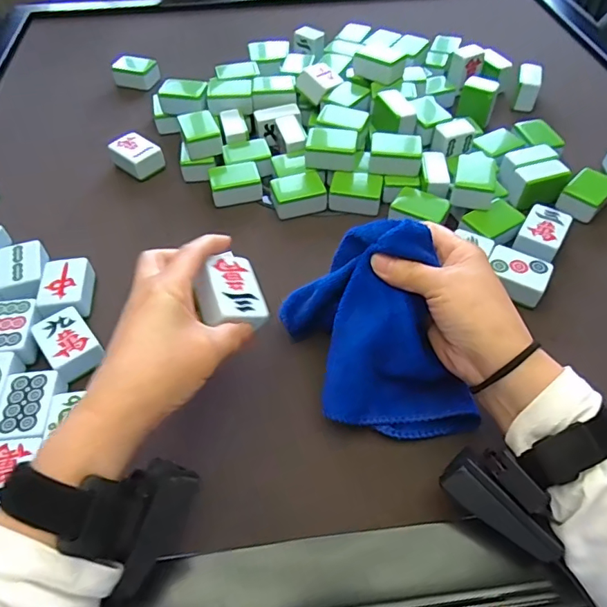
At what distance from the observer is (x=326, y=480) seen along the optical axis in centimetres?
35.8

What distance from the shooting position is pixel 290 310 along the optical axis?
394 millimetres

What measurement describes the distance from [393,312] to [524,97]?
0.43 metres

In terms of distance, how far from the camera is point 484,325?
293 millimetres

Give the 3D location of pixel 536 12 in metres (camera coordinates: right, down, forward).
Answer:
(0.381, -0.477, 0.792)

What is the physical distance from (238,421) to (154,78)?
0.51 meters

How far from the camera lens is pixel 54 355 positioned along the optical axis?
0.37m

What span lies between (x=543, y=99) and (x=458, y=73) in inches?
9.30

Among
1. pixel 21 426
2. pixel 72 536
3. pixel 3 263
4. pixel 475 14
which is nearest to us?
pixel 72 536

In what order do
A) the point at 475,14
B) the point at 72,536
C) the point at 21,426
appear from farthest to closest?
1. the point at 475,14
2. the point at 21,426
3. the point at 72,536

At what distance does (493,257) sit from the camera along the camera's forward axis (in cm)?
43.1

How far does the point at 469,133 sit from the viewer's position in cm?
50.8

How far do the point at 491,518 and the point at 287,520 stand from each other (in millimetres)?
137

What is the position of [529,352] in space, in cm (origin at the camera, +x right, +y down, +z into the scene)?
(13.6, 2.9, 29.1)

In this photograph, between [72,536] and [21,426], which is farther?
[21,426]

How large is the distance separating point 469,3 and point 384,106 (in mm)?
482

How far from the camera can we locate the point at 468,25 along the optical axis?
851mm

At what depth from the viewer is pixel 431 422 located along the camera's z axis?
0.35 metres

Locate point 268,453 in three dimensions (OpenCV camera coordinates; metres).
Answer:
(-0.026, 0.113, 0.363)

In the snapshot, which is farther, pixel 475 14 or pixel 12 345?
pixel 475 14

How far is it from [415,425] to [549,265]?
0.629ft

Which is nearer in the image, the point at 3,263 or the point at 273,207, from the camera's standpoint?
the point at 3,263

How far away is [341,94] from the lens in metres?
0.57
